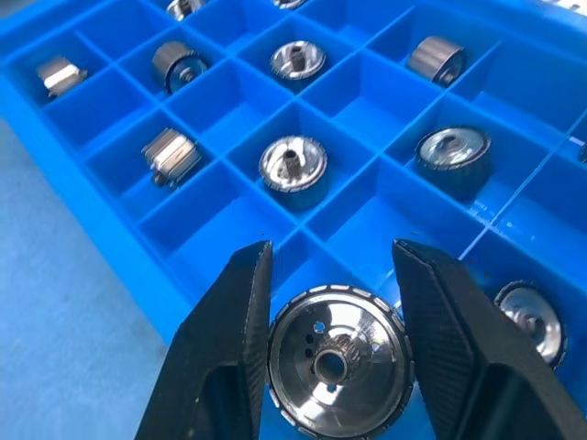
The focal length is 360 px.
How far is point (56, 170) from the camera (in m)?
0.16
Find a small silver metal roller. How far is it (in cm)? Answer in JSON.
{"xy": [292, 164], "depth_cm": 17.7}
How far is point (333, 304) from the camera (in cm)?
8.5
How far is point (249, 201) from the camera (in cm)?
18.5
